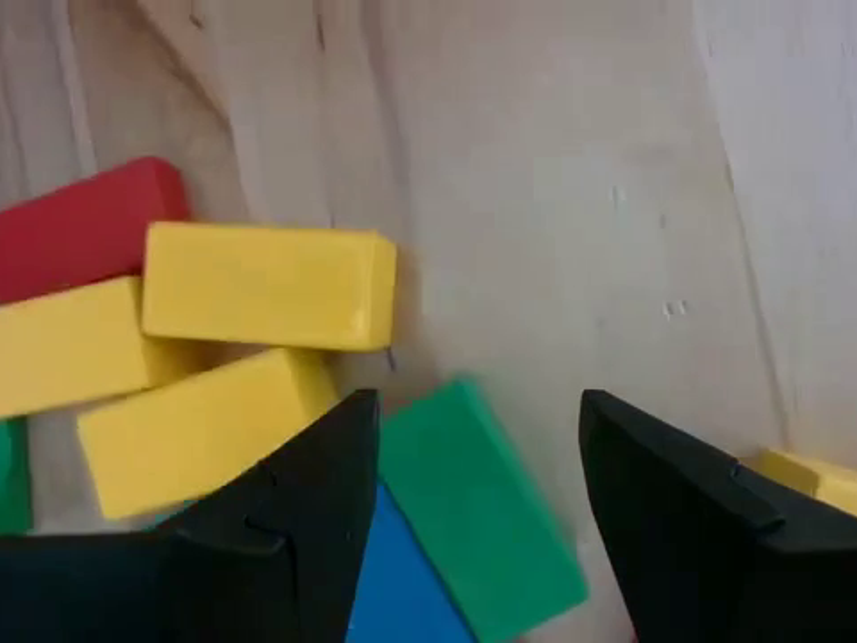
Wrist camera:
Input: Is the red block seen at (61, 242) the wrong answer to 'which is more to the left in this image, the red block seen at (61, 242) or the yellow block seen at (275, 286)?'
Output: no
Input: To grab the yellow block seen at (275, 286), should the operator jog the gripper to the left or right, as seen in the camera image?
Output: left
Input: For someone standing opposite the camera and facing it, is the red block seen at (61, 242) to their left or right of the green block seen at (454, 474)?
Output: right
